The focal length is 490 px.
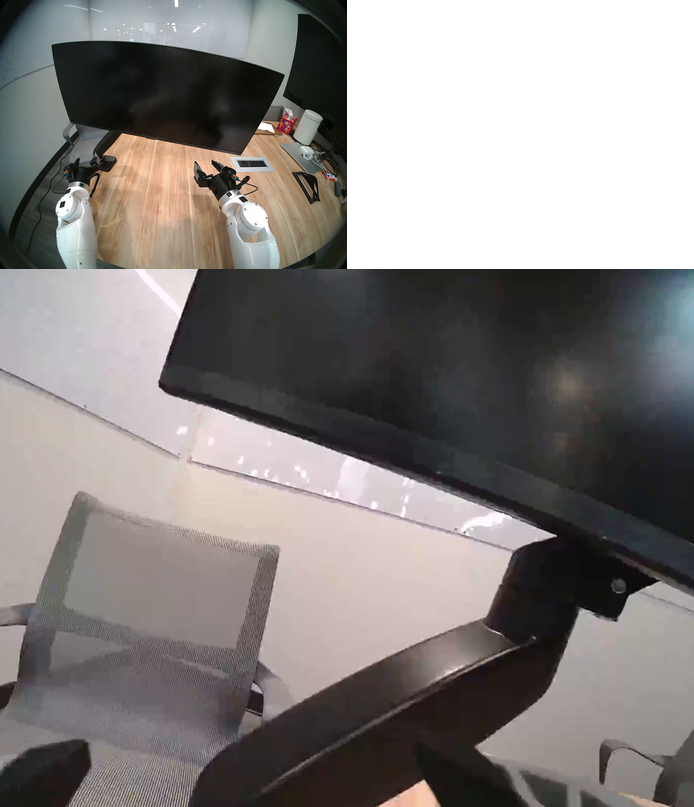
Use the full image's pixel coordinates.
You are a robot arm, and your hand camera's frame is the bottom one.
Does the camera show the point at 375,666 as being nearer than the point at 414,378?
No

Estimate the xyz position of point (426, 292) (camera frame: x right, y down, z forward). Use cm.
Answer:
(3.4, -10.0, 20.8)

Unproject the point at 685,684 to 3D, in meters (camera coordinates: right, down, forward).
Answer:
(1.652, 0.660, 2.300)

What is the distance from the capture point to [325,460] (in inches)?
100.40

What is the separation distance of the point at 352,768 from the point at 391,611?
2.264 meters

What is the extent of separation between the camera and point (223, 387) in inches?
8.70

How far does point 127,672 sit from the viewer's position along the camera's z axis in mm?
910

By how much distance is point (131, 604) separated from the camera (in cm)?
94.5

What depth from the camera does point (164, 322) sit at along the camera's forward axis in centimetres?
218.7

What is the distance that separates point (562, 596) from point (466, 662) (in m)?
0.066

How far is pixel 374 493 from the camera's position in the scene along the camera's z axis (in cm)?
249.9

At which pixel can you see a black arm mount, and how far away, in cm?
(369, 724), 20.3 cm

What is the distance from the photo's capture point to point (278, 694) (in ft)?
2.766

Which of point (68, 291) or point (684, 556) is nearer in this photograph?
point (684, 556)

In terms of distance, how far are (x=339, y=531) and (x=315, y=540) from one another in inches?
5.06

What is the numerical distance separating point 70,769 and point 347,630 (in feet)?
7.845

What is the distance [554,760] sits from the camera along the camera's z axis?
230.1cm
